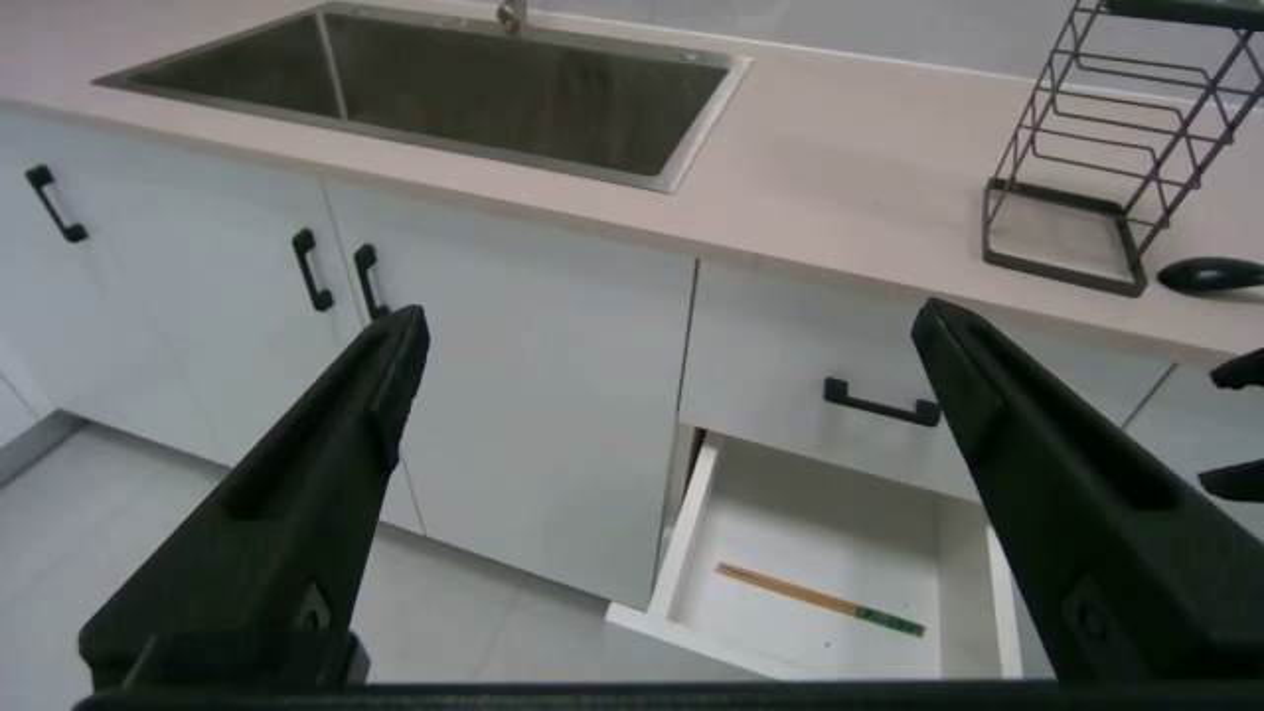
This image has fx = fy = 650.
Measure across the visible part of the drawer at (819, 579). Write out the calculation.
True size ≈ 32.6 cm
Opposite edges: (670, 547), (1014, 622)
Size in the image = √((1014 - 670)² + (622 - 547)²) = 352 px
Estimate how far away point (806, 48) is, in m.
0.970
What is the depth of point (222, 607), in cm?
6.7
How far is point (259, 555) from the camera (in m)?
0.073
